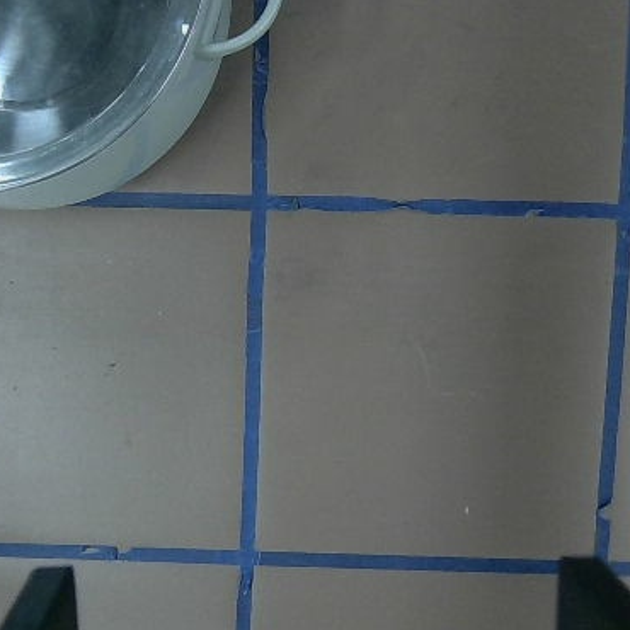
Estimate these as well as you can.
> how far left right up down to get on the pot at <99, 159>
[1] 9.0 centimeters to the left / 9.8 centimeters up
[2] 9.0 centimeters to the left / 9.8 centimeters down
[3] 9.0 centimeters to the right / 9.8 centimeters up
[4] 9.0 centimeters to the right / 9.8 centimeters down
1
> Quick check: fingertips to the pot at <99, 159>, along the approach axis, how far?
[1] 16.9 centimeters
[2] 24.8 centimeters
2
